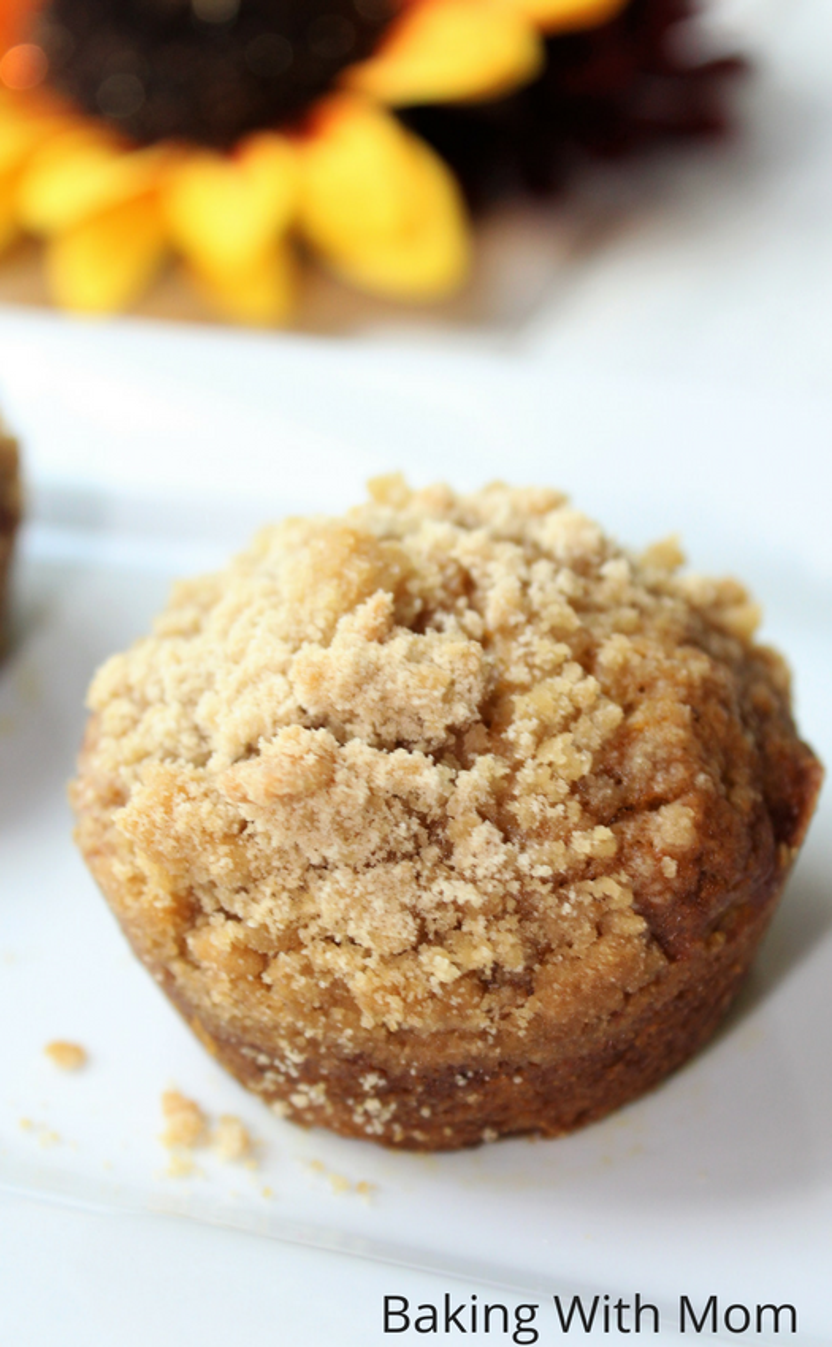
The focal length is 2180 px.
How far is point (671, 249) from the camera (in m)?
0.36
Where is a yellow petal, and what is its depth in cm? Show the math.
Location: (382, 205)
Opposite edges: (324, 108), (439, 293)
Size in pixels = sqrt((439 - 324)^2 + (293 - 108)^2) = 218 px
Real size: about 3.2 cm
Distance from the camera = focal length * real size / size in pixels = 2180 * 3.2 / 218 = 32.0 cm
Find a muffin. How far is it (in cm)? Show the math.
Location: (447, 813)
Opposite edges: (80, 820), (809, 807)
Size in pixels = sqrt((809 - 80)^2 + (820 - 807)^2) = 729 px
Real size: about 6.8 cm
Distance from the camera = focal length * real size / size in pixels = 2180 * 6.8 / 729 = 20.3 cm
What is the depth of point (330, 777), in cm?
19.6
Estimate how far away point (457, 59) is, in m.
0.32
